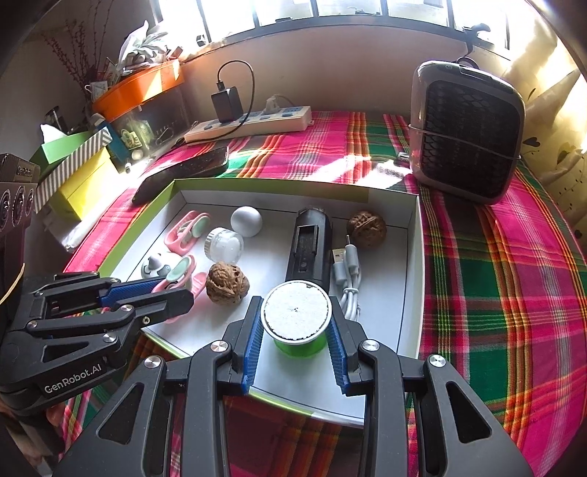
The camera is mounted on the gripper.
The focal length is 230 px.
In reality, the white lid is 0.033m wide.
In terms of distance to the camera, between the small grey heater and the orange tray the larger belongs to the orange tray.
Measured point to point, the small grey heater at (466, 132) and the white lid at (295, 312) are 0.198m apart.
